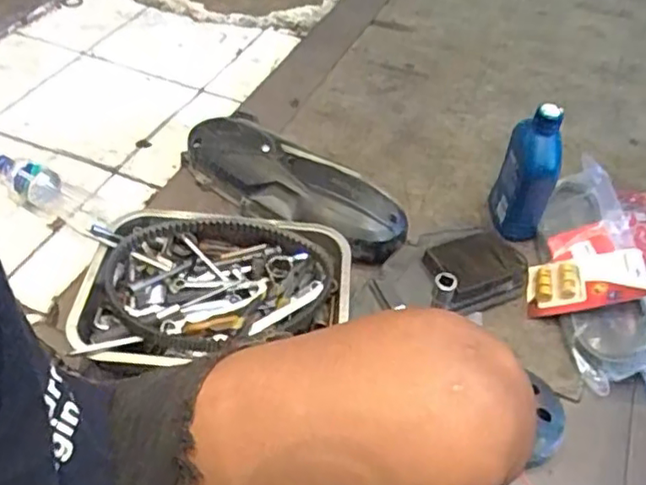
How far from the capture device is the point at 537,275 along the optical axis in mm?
997

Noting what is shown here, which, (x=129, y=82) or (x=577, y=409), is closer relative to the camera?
(x=577, y=409)

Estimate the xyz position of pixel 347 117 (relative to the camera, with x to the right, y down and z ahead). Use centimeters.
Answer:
(5.0, -25.3, 129.4)

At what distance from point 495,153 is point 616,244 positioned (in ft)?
0.996

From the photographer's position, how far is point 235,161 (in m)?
1.151

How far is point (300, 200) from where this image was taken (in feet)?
3.527

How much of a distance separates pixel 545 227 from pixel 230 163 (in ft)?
1.901

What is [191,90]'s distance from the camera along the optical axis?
1479 millimetres

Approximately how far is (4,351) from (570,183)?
3.313ft

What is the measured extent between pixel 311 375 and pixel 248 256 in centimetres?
67.9

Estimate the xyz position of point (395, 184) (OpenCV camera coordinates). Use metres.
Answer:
(0.138, -0.110, 1.208)

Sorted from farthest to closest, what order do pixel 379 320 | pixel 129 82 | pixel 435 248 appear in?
pixel 129 82 → pixel 435 248 → pixel 379 320

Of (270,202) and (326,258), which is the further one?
(270,202)

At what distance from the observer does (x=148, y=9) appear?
1.784 meters

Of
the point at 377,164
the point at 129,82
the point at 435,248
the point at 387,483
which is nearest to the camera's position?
the point at 387,483

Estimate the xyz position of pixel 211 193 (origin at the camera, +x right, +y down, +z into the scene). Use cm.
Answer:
(-20.3, -9.0, 115.9)

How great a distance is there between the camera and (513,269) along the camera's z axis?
0.953 metres

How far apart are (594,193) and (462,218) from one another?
0.226 m

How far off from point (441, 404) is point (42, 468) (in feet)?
0.579

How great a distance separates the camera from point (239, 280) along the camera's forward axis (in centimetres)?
96.6

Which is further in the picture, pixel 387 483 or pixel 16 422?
pixel 387 483

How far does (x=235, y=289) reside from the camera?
947mm

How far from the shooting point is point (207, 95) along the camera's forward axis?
147.1cm
